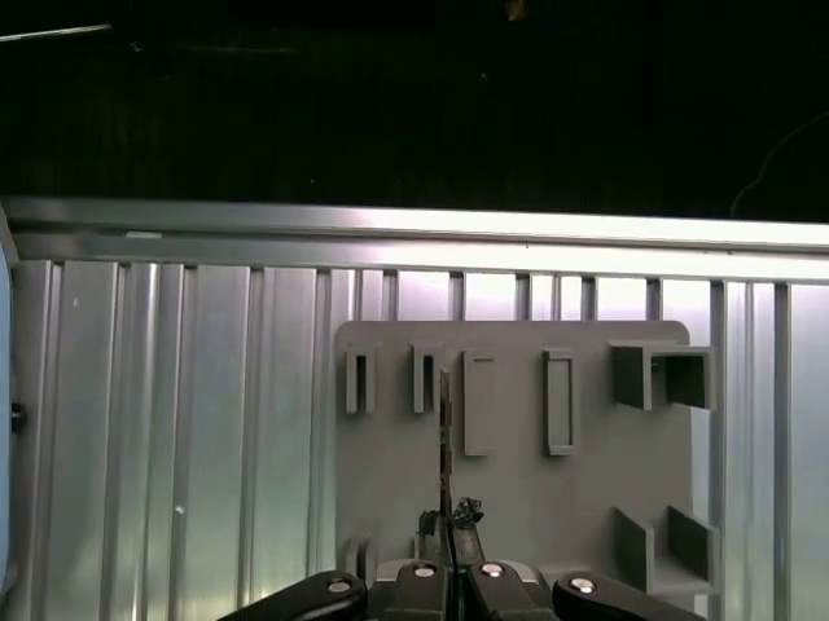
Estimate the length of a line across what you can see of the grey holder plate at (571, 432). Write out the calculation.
Real size ≈ 20.6 cm
Opposite edges: (337, 459), (691, 459)
Size in the image = 691 - 337 = 354 px
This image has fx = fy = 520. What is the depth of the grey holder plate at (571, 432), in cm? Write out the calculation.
Depth = focal length * real size / size in the image = 520 * 20.6 / 354 = 30.3 cm
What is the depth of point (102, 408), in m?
0.299
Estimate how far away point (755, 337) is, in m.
0.309
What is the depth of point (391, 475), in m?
0.295
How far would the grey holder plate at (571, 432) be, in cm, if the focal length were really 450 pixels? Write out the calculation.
Depth = focal length * real size / size in the image = 450 * 20.6 / 354 = 26.2 cm
